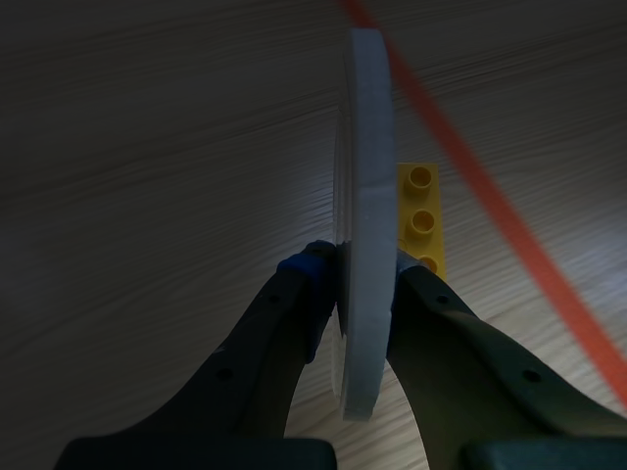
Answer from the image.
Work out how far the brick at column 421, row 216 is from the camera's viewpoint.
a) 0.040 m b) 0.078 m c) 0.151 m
c
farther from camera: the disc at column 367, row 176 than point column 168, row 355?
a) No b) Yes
a
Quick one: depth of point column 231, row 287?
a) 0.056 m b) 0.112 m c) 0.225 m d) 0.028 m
c
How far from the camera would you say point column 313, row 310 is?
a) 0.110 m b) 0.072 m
a
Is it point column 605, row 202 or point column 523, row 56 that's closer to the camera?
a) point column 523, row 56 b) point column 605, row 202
b
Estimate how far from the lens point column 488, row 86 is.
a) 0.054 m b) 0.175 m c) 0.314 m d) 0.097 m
c
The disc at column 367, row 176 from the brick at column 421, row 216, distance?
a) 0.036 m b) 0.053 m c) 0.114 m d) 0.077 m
d
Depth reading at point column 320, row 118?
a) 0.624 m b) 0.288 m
b
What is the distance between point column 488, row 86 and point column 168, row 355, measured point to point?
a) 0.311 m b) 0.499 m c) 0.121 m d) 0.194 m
a
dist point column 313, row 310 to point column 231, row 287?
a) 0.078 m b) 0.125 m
b
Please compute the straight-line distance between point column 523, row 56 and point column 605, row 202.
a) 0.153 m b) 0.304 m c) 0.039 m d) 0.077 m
a
